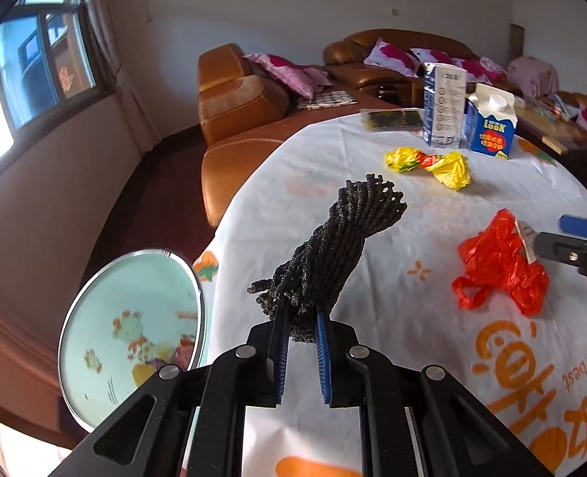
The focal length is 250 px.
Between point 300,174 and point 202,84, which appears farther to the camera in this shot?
point 202,84

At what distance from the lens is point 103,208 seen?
53.11 inches

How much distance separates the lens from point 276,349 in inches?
3.14

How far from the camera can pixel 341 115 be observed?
1.024 meters

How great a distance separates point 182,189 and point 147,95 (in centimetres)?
129.5

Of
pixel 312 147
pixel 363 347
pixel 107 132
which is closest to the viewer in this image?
pixel 363 347

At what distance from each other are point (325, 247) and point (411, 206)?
14.9 cm

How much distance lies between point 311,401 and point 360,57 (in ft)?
8.335

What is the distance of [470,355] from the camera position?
122 mm

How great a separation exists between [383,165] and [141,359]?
1.506 feet

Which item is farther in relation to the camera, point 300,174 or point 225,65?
point 225,65

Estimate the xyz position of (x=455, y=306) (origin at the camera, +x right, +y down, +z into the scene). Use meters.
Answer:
(0.121, 0.051, 0.153)

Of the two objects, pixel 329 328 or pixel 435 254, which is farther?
pixel 435 254

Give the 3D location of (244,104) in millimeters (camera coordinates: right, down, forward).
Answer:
(-227, -618, 1017)

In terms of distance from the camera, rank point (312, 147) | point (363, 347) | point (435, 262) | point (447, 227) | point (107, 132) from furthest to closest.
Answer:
1. point (107, 132)
2. point (312, 147)
3. point (447, 227)
4. point (435, 262)
5. point (363, 347)

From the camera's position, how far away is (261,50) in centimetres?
194.5

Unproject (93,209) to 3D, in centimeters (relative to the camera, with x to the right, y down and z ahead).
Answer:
(-131.2, -19.9, 123.9)

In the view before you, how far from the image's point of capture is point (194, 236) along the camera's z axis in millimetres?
1270

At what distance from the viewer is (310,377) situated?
0.411 feet

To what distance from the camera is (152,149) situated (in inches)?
83.94

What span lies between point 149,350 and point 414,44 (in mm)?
3049

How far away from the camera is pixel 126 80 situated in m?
1.538

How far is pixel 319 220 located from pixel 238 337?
130 millimetres
